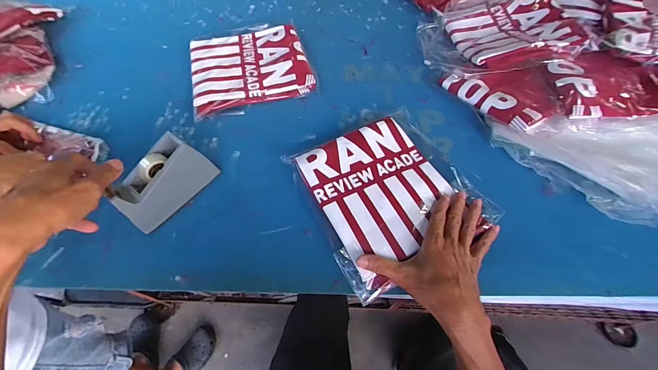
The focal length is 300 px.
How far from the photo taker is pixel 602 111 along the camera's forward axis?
54.9 centimetres

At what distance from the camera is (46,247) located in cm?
42.8

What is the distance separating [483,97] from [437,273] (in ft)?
1.171

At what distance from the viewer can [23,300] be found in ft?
1.556

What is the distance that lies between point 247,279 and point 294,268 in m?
0.067

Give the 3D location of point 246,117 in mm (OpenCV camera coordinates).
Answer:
(-155, -128, 561)

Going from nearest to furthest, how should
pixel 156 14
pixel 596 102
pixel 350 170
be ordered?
pixel 350 170
pixel 596 102
pixel 156 14

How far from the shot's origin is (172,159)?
0.409 m

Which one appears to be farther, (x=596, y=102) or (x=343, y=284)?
(x=596, y=102)

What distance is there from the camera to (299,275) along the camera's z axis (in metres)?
0.418

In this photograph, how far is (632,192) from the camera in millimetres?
437

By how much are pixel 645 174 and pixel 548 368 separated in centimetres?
106.0

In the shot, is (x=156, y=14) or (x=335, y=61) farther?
(x=156, y=14)

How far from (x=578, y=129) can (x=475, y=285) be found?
37.5 centimetres

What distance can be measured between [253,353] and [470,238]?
1.079 m

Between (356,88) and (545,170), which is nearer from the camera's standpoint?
(545,170)

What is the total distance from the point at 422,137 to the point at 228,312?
1079 mm

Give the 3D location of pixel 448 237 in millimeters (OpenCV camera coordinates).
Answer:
(162, 71, 403)

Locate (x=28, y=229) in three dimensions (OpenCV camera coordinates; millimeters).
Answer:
(-265, 40, 262)

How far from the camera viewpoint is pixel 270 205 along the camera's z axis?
1.537 feet

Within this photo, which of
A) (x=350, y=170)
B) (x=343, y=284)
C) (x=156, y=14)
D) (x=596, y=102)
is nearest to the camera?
(x=343, y=284)

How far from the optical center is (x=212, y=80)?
581 mm

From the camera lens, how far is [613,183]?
1.498 ft
